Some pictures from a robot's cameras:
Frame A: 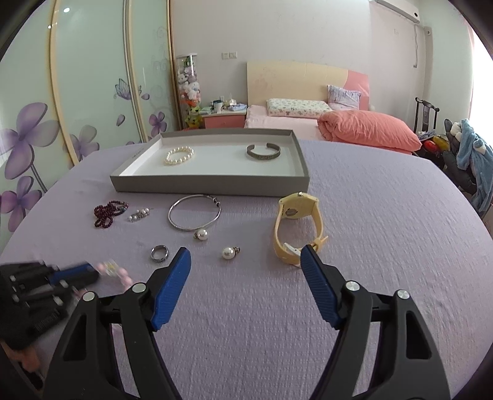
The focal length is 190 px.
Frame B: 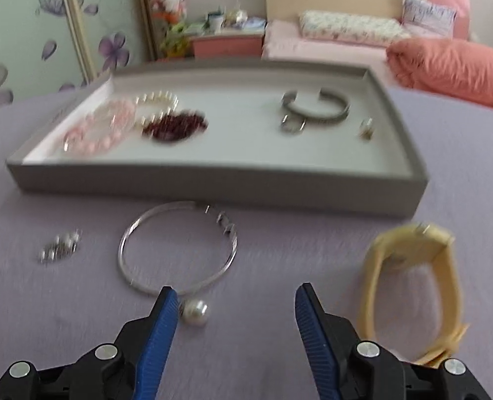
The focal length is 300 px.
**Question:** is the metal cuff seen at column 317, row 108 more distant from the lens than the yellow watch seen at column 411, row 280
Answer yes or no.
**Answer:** yes

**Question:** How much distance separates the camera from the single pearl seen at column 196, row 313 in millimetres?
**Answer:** ~138 millimetres

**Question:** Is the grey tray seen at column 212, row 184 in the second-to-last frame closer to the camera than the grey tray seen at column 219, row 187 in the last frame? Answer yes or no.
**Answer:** no

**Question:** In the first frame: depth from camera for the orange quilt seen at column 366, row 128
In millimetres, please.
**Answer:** ~929 millimetres

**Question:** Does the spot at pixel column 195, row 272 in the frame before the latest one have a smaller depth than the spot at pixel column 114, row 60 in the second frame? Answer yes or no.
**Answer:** yes

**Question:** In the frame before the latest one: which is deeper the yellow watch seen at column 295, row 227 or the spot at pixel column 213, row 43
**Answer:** the spot at pixel column 213, row 43

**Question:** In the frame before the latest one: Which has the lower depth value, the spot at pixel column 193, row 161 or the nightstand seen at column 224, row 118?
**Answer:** the spot at pixel column 193, row 161

